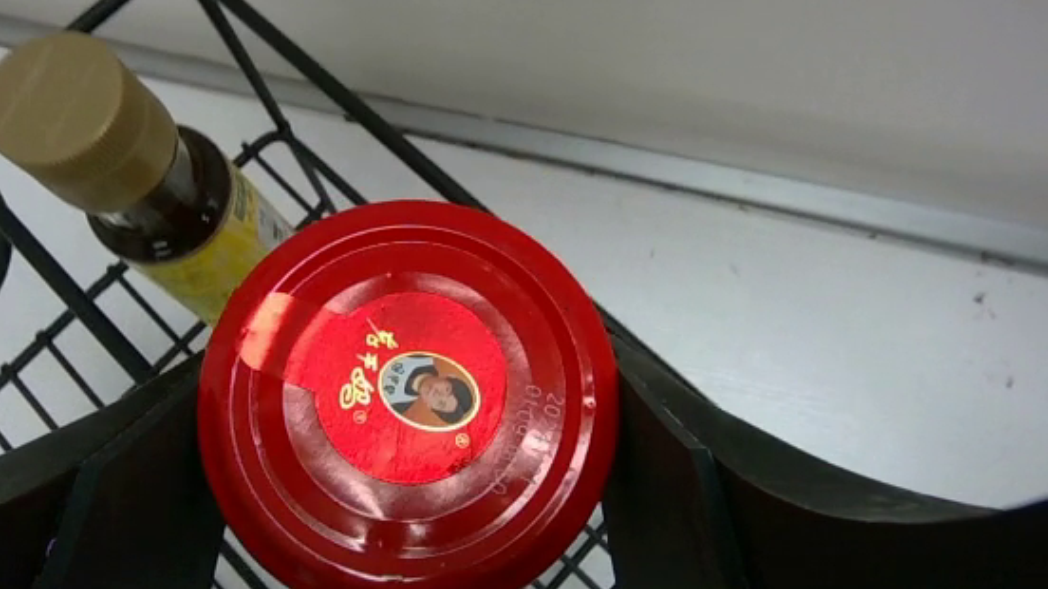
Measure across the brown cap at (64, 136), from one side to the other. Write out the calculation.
Real span ≈ 2.6 cm
Edge pixels: (29, 173), (129, 72)
Span in pixels = √((129 - 29)² + (173 - 72)²) = 142 px
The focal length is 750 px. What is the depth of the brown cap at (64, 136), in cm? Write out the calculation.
Depth = focal length · real span / span in pixels = 750 · 2.6 / 142 = 13.7 cm
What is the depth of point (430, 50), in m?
0.421
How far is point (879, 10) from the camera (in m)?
0.307
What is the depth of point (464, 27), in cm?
39.3
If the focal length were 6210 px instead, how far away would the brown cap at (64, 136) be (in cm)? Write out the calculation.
Depth = focal length · real span / span in pixels = 6210 · 2.6 / 142 = 113.7 cm
